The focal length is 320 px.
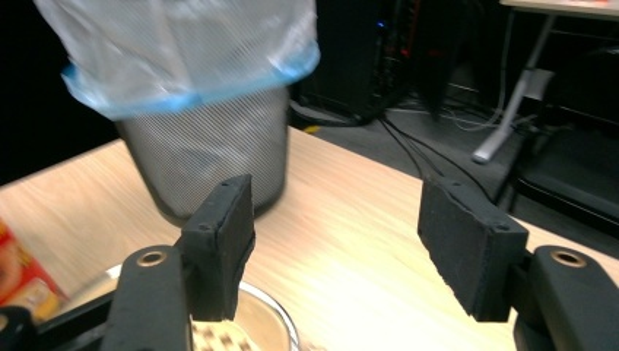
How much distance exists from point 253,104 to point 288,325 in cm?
21.7

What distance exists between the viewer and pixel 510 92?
6.044 feet

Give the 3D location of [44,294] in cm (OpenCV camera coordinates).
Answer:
(-21.4, 9.7, 25.5)

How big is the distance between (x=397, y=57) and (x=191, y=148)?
6.467ft

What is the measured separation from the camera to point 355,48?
5.412 feet

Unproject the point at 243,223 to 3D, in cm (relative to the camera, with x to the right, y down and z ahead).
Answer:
(-1.8, 1.3, 8.7)

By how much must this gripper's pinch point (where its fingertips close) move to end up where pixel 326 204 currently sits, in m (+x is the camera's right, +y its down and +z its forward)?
(0.015, 0.033, 0.326)

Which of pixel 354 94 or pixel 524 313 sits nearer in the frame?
pixel 524 313

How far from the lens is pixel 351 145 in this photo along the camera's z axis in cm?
172.7

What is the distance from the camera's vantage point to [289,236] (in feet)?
1.286

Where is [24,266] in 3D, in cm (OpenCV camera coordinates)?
(-21.6, 7.0, 23.9)

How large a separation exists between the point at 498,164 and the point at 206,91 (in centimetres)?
168.6

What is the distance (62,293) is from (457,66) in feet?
7.600

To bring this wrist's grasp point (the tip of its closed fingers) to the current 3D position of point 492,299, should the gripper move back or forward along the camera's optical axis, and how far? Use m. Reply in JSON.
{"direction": "back", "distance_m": 0.042}

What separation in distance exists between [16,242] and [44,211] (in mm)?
235

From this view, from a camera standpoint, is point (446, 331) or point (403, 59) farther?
point (403, 59)

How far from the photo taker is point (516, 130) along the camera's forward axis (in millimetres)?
1843

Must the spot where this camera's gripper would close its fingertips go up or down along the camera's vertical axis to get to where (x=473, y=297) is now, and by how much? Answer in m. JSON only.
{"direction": "down", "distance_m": 0.022}

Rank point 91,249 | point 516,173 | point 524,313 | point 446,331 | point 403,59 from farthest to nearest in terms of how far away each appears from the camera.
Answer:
point 403,59 → point 516,173 → point 91,249 → point 446,331 → point 524,313

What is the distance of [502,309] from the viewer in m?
0.071

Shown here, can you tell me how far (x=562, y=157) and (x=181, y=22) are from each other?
1040 millimetres

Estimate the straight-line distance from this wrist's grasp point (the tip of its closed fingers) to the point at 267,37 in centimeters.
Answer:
20.8

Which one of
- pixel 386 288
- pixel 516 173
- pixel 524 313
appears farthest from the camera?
pixel 516 173

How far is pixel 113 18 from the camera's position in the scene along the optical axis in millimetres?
233

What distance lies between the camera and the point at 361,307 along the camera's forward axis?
0.317m

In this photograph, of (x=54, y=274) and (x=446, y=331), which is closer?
(x=446, y=331)

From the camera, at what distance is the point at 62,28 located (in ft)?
0.850
